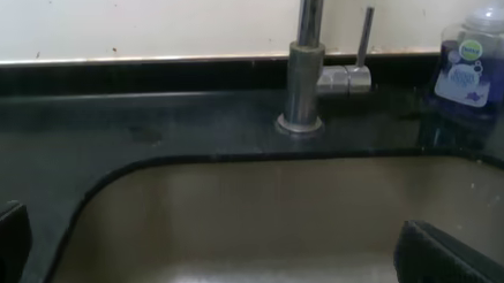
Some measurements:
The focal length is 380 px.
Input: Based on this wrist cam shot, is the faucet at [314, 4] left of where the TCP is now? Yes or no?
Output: no
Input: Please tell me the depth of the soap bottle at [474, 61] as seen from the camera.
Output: around 40.7 cm
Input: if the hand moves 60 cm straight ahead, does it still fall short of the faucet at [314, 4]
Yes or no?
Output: no
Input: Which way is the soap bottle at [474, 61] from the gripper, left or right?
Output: right
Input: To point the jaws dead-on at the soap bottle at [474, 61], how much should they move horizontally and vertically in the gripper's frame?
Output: 27.8 cm right, 8.0 cm down
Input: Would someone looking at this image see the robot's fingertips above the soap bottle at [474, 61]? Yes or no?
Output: no
